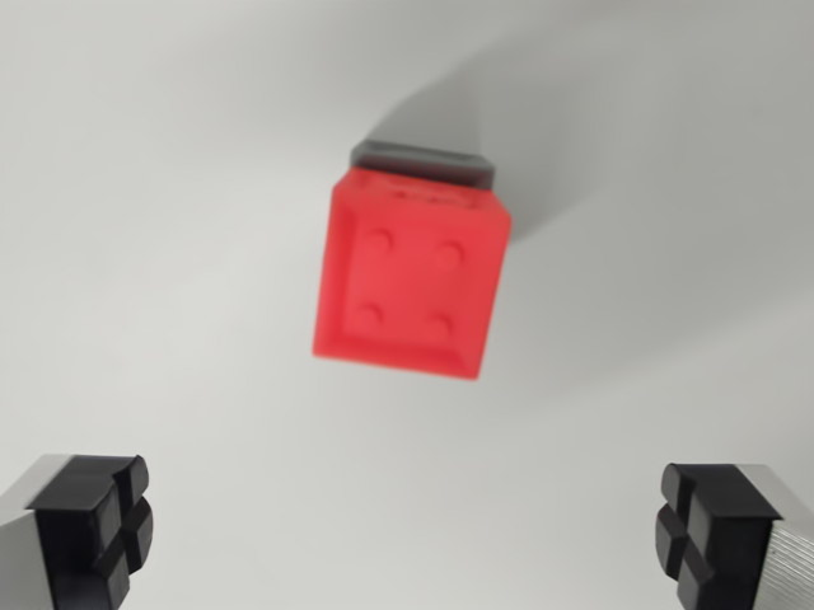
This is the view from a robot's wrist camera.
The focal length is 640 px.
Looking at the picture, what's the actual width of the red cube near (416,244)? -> Roughly 53 mm
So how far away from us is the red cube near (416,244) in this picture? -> Roughly 195 mm
